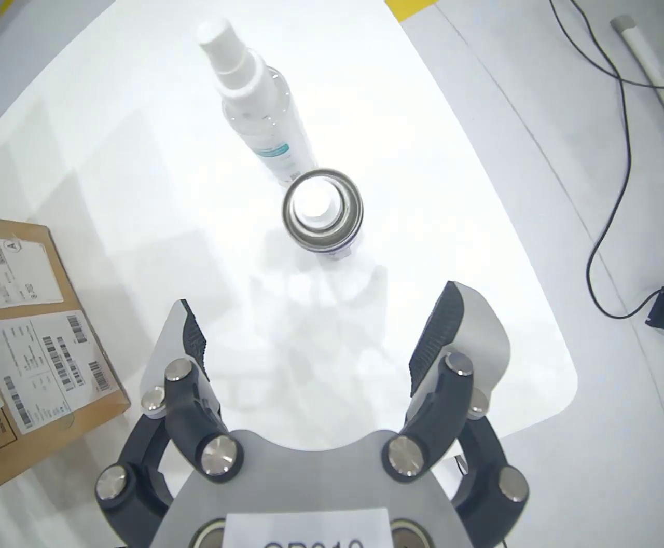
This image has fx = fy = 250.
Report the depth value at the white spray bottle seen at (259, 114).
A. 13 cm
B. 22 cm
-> A. 13 cm
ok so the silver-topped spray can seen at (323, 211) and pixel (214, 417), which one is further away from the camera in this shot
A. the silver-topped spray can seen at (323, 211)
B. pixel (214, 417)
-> A. the silver-topped spray can seen at (323, 211)
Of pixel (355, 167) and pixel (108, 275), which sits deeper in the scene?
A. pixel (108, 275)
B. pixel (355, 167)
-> A. pixel (108, 275)
